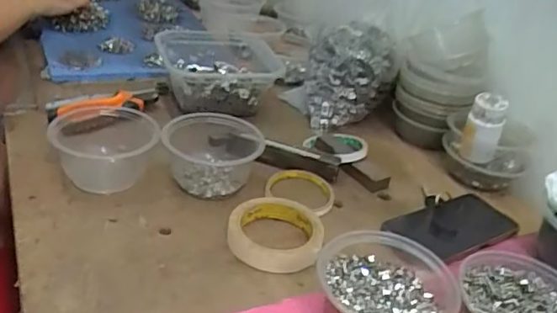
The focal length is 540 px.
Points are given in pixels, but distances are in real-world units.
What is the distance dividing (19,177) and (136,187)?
0.422 ft

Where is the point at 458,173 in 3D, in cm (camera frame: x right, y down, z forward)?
(23.6, 2.3, 71.2)

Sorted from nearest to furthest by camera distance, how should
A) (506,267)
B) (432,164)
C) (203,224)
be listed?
(506,267) → (203,224) → (432,164)

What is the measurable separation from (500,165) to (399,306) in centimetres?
32.3

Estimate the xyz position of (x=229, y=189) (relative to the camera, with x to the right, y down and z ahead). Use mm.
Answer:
(-56, 38, 619)

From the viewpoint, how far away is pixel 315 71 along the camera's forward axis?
2.703 feet

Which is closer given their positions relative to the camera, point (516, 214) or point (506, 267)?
point (506, 267)

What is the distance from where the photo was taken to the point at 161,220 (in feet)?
1.871

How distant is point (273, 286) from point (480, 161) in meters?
0.343

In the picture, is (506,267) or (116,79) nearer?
(506,267)

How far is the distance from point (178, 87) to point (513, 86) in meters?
0.453

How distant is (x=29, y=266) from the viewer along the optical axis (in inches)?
19.23

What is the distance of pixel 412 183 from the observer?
0.720 meters

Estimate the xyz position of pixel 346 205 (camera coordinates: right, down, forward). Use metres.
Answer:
(0.081, 0.059, 0.649)

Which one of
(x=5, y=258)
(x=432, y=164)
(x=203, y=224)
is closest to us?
(x=203, y=224)

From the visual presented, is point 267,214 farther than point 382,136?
No

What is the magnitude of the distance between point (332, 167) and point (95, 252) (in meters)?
0.294

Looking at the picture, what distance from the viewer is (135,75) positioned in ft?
2.784

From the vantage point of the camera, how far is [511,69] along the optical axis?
71.6 cm

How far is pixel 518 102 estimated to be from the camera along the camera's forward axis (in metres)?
0.716

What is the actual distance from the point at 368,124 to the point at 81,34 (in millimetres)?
527

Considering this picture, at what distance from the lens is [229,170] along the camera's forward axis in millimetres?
650

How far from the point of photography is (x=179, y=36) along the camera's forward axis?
0.866 meters
